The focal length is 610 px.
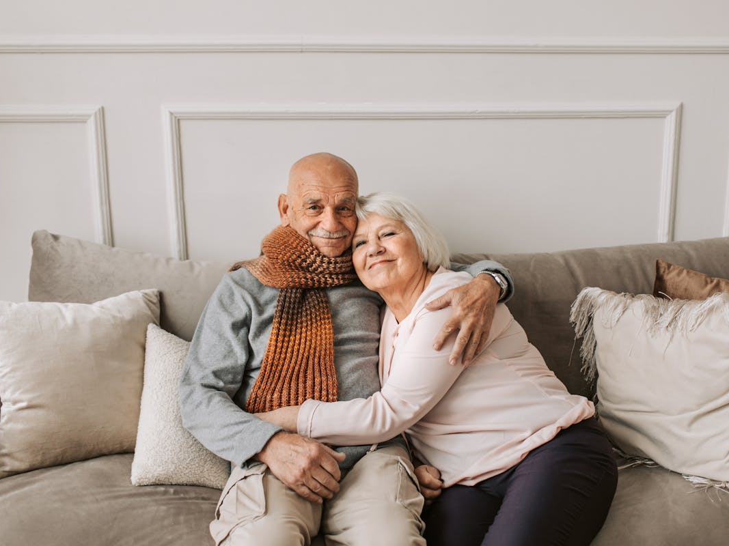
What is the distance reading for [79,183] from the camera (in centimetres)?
203

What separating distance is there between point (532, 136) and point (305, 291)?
1.04m

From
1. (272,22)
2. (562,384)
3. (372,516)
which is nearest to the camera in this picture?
(372,516)

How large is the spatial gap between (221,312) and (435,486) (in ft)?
2.25

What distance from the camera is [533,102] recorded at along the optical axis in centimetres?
209

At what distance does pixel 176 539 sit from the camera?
4.32 feet

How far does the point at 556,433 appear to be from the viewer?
140 centimetres

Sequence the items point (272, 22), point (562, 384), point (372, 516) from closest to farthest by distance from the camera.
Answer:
point (372, 516), point (562, 384), point (272, 22)

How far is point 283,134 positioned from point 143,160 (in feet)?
1.56

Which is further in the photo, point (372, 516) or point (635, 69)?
point (635, 69)

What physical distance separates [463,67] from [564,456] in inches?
52.0

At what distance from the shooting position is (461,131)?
2.08 meters

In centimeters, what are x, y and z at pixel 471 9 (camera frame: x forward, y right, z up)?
(203, 36, 88)

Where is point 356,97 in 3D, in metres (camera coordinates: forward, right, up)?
(2.04, -0.03, 0.59)

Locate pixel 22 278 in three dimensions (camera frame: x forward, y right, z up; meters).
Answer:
(2.07, -1.17, -0.02)

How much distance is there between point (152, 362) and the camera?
5.25 ft

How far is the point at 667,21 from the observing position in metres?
2.10

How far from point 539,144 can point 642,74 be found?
1.44 feet

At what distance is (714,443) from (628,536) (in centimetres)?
35

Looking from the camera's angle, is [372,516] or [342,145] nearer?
[372,516]

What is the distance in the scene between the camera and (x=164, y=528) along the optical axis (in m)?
1.34

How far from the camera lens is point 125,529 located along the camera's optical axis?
1.32 metres

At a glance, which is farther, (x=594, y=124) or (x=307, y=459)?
(x=594, y=124)
